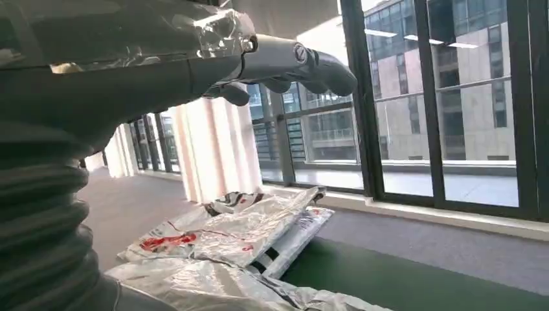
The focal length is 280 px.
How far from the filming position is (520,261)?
1.547m

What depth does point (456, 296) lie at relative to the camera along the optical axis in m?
0.391

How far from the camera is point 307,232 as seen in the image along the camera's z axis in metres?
0.600

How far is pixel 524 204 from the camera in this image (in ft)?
6.273

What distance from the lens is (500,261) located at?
1579 mm

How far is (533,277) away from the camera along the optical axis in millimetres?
1406

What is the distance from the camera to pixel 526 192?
6.237ft

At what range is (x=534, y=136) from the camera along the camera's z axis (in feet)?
6.081

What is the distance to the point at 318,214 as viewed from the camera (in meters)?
0.670
